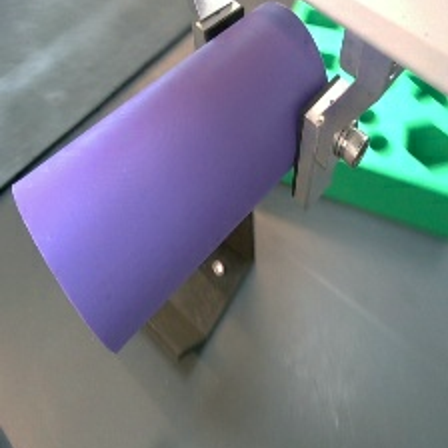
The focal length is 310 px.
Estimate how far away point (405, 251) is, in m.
0.32
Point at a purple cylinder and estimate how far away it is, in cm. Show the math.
Location: (127, 213)
Endpoints: (54, 275), (324, 79)
Size in pixels = √((324 - 54)² + (275 - 79)²) = 334 px
True size ≈ 10.5 cm
Depth = focal length × true size / size in pixels = 310 × 10.5 / 334 = 9.7 cm
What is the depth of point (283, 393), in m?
0.26
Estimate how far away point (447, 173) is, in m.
0.30
